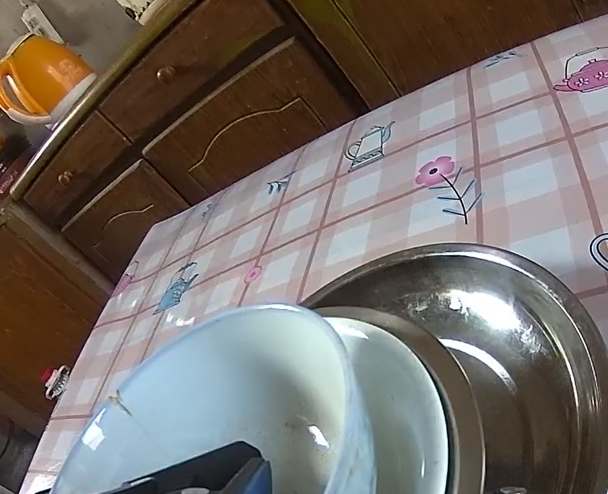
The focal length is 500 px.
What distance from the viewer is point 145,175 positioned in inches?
35.07

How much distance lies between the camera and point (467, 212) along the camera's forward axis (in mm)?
295

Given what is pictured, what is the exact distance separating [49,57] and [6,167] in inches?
14.10

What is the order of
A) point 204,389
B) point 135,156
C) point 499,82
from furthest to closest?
1. point 135,156
2. point 499,82
3. point 204,389

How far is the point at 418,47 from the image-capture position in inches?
23.64

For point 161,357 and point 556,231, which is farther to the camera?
point 556,231

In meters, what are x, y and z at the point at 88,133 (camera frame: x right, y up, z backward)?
(-0.396, 0.224, -0.856)

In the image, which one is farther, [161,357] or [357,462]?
[161,357]

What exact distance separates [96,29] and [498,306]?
1.379m

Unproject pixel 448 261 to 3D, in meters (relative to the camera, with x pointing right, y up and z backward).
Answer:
(0.066, -0.005, -0.224)

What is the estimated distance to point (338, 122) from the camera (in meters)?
0.731

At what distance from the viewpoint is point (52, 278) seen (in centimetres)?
109.1

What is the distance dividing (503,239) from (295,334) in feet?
0.518

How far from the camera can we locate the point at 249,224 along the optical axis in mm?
500

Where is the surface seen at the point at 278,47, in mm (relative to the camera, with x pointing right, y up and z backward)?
(-39, 283, -666)

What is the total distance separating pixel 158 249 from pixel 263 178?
192mm

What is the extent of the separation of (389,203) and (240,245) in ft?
0.569

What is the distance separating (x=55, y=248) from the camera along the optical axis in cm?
108.0

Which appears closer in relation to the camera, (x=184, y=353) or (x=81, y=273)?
(x=184, y=353)

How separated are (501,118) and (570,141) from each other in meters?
0.075

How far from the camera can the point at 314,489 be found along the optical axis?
143 mm

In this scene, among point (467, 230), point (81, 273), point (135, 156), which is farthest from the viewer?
point (81, 273)

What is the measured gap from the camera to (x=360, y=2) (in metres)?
0.581
